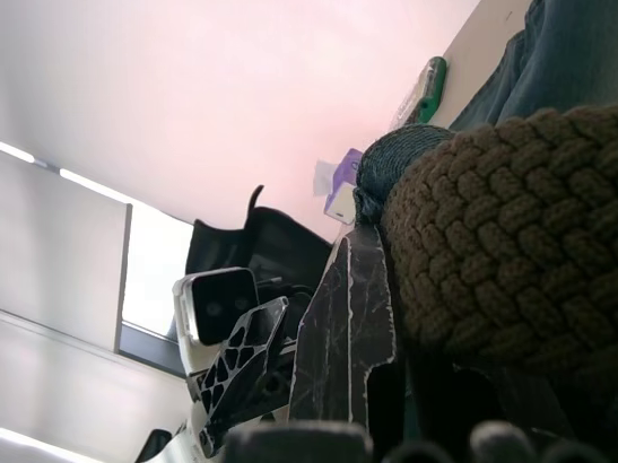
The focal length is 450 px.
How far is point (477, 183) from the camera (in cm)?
6.2
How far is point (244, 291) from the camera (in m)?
0.262
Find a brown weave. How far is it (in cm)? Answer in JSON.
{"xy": [556, 239], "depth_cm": 5.6}
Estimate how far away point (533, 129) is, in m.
0.062
